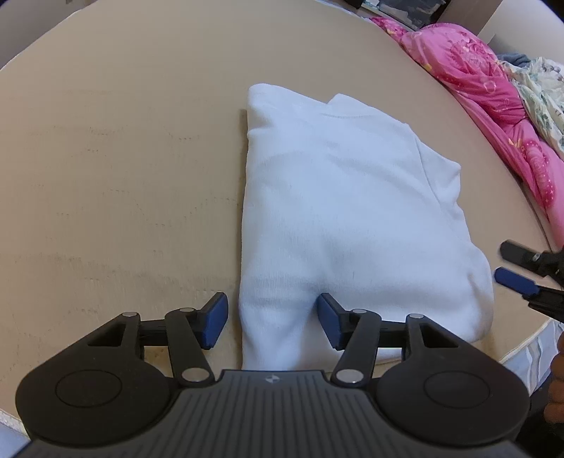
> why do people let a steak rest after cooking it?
resting helps the meat hold onto its juices when you cut it.
> Which is nearest the camera out of the point at x=238, y=98 and the point at x=113, y=242?
point at x=113, y=242
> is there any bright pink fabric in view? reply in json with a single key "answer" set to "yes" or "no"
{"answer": "yes"}
> I want to know how far the tan bed at x=123, y=159 is from the camera. (Unit: m)
0.178
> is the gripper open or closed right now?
it's open
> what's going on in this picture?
a pale, bunched-up piece of cloth lies on a flat tan surface in front of a black gripper, with some patterned fabric off to the right and part of a person's hand at the edge.
